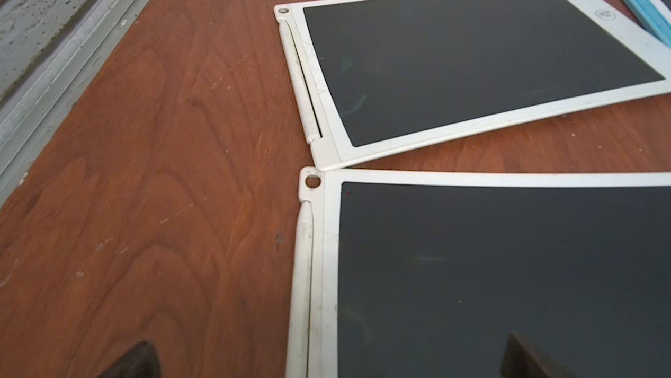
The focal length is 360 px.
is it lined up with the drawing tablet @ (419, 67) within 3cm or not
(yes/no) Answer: no
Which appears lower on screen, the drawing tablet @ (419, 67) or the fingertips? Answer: the fingertips
